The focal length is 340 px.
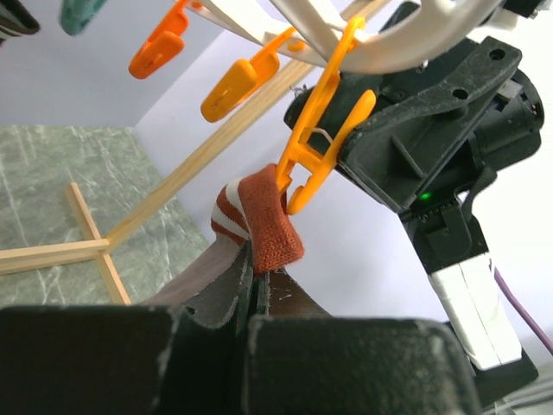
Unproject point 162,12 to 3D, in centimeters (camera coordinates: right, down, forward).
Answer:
(-20.5, -35.9, 61.0)

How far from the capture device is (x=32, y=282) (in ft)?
1.534

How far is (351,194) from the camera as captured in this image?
29.52 inches

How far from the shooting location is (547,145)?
62.4 centimetres

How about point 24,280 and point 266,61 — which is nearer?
point 266,61

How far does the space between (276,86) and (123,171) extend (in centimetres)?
49.5

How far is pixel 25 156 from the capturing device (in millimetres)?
574

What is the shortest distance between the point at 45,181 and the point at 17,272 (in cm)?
18.3

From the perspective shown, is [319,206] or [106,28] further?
[319,206]

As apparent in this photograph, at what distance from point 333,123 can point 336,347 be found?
130mm

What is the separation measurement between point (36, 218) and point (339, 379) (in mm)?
627

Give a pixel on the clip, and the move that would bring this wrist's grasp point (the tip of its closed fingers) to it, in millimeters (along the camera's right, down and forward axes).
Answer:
[304, 156], offset (17, -38, -16)

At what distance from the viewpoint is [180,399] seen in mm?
40

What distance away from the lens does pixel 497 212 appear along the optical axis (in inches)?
26.59

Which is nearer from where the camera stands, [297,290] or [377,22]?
[297,290]

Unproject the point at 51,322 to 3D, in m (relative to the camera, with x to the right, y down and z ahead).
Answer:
(-0.022, 0.011, 0.033)

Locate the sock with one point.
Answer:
(263, 226)

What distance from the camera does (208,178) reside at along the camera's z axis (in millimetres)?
848

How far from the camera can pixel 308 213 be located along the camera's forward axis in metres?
0.789
